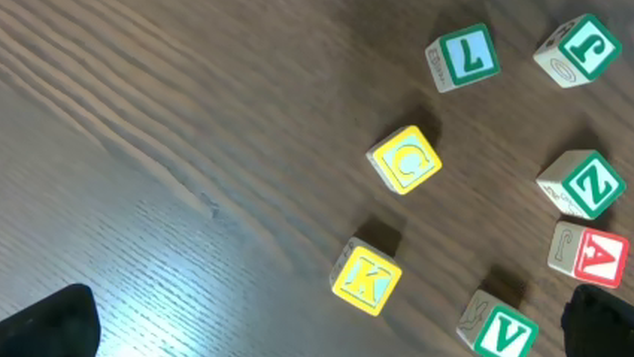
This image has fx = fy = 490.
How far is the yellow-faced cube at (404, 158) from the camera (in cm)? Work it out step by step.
Actual size ≈ 3.3 cm
Endpoints: (380, 176), (428, 143)
Size in the image = √((428 − 380)² + (176 − 143)²) = 58 px
Distance = focal length × actual size ÷ size in the image = 490 × 3.3 ÷ 58 = 27.9 cm
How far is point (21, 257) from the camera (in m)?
0.288
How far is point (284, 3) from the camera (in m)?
0.304
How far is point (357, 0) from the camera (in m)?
0.307
